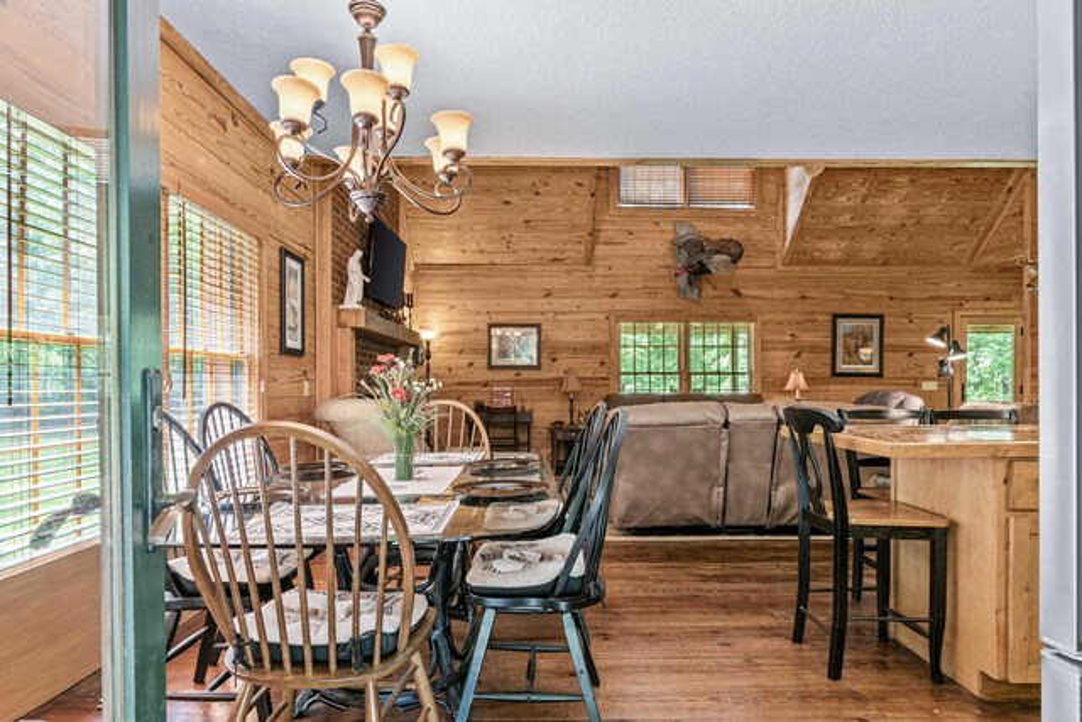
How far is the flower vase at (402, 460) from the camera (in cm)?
251.6
